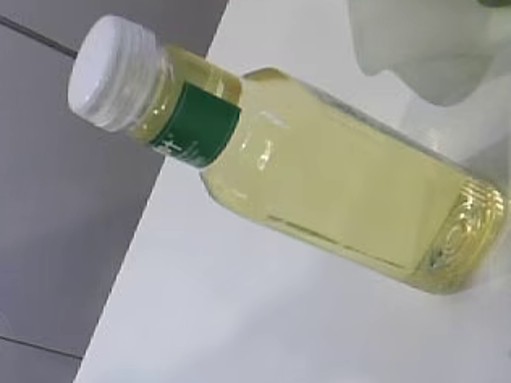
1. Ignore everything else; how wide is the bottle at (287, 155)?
6.0 cm.
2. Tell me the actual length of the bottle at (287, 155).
20.9 cm.
